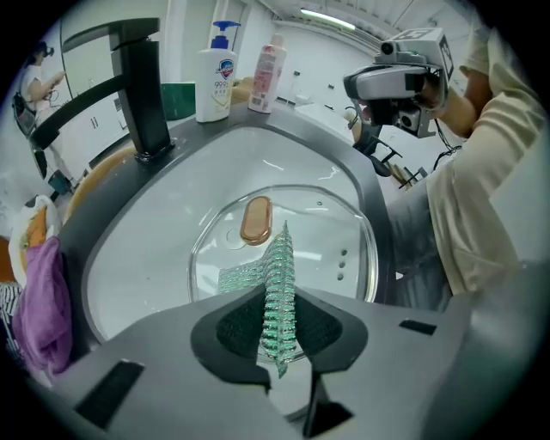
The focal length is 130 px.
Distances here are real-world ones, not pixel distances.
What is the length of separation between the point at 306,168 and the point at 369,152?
68.56 inches

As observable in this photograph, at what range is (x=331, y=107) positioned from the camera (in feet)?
8.059

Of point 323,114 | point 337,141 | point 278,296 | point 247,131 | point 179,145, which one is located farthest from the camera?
point 323,114

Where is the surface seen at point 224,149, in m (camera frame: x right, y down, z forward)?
(-0.097, -0.141, 0.222)

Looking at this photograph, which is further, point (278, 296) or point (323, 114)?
point (323, 114)

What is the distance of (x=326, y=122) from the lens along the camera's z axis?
1202 mm

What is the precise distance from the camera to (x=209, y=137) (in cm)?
19.0

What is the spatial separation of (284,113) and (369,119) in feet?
1.017

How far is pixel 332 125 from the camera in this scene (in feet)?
3.901

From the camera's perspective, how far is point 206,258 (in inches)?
8.87

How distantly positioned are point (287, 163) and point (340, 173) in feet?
0.428

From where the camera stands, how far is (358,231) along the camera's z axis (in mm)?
198

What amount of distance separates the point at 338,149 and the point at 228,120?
298 mm

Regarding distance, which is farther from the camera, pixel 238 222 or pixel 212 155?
pixel 238 222

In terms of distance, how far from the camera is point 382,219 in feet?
0.731

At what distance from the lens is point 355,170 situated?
0.936 feet

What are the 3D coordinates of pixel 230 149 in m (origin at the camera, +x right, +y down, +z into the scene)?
(-0.089, -0.146, 0.234)
